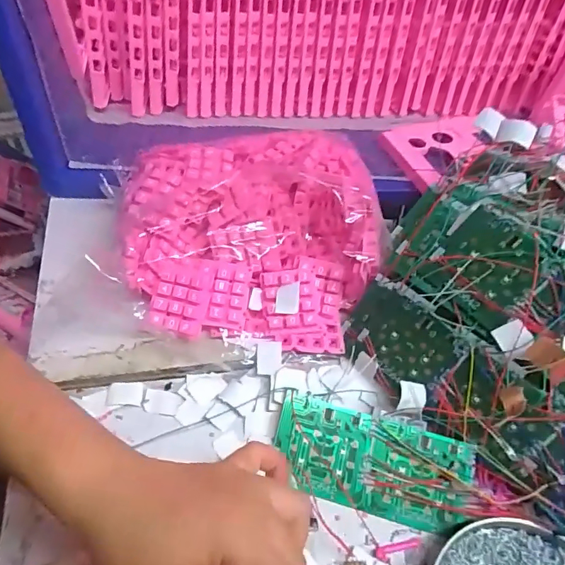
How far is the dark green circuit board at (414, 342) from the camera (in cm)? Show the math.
Edges: (357, 304), (447, 374)
True size: about 9.3 cm
Apparent size = sqrt((447 - 357)^2 + (374 - 304)^2) = 114 px
Focal length: about 450 px
Distance from the camera = focal length * true size / apparent size = 450 * 9.3 / 114 = 36.7 cm
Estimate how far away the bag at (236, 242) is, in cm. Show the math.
Edges: (121, 242), (385, 244)
True size: about 23.8 cm
Apparent size = sqrt((385 - 121)^2 + (244 - 242)^2) = 264 px
Distance from the camera = focal length * true size / apparent size = 450 * 23.8 / 264 = 40.6 cm
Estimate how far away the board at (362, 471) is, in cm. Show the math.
Edges: (276, 432), (470, 494)
True size: about 15.3 cm
Apparent size = sqrt((470 - 276)^2 + (494 - 432)^2) = 204 px
Distance from the camera = focal length * true size / apparent size = 450 * 15.3 / 204 = 33.8 cm
